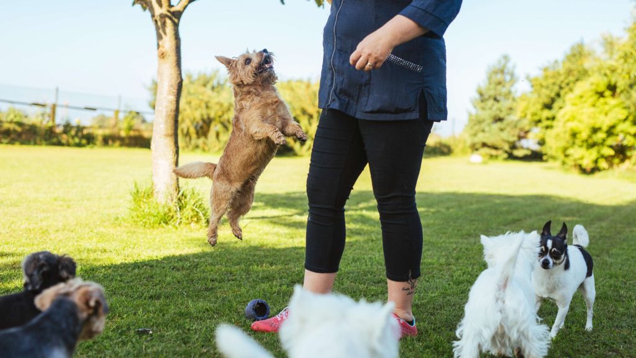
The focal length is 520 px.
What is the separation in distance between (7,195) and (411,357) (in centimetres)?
822

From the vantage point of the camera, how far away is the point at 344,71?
272 centimetres

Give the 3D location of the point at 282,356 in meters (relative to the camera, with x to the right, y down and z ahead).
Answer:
(-0.18, 0.91, 2.63)

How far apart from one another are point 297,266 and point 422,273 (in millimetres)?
1168

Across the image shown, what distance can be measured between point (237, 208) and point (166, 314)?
2.81 feet

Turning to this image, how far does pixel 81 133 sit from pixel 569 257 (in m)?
24.7

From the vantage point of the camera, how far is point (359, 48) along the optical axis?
229cm

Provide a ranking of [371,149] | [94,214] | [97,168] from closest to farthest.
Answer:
[371,149], [94,214], [97,168]

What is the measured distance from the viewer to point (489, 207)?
10.2 metres

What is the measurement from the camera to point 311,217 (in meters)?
2.94

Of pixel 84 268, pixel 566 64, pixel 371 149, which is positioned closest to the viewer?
pixel 371 149

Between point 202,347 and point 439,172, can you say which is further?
point 439,172

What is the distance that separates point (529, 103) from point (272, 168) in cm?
1782

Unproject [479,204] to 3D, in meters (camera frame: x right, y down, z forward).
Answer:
(3.34, 0.53, 10.68)

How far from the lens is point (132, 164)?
1723cm

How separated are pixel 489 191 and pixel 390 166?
474 inches

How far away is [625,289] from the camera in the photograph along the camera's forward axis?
179 inches

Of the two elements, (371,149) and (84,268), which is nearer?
(371,149)

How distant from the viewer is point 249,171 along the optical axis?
11.0 ft

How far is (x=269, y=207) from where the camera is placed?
9117mm

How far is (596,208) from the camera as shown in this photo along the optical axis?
10680 mm

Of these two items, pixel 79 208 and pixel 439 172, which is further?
pixel 439 172

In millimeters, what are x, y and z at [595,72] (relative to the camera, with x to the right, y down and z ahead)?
(11478, -4399, 21312)
